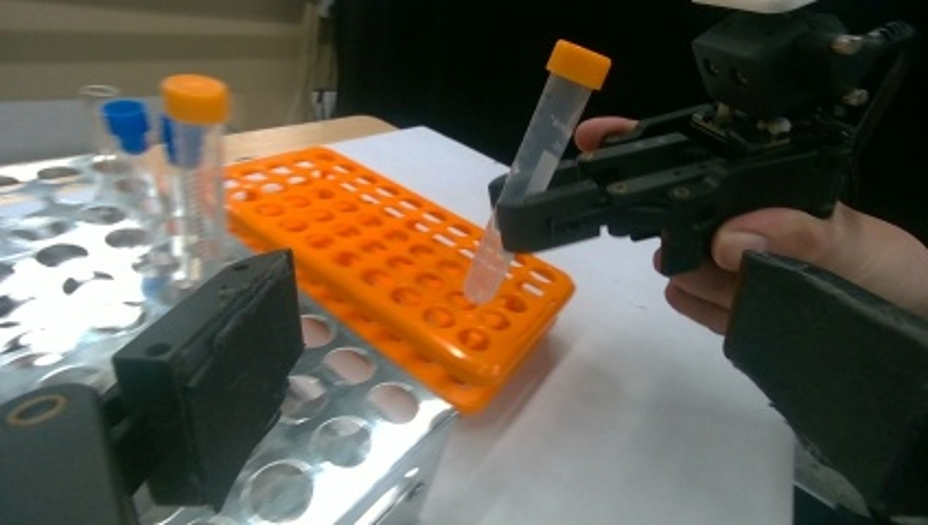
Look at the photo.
The orange cap located at (195, 92) needs to end up where the orange rack located at (381, 246) is; how far left/right, up/down and forward/back should it go by the camera's axes? Measure in cm.
4.2 centimetres right, then 4.9 centimetres down, then 13.6 centimetres forward
Which side of the image should the blue cap located at (123, 112) move toward to become horizontally centred?
Right
Compared with the blue cap located at (123, 112), is the orange rack located at (381, 246) farther from the camera or closer to it?
Farther
vertically in the picture, does the blue cap located at (123, 112) go down or up to reach the orange rack located at (381, 246)?
Down
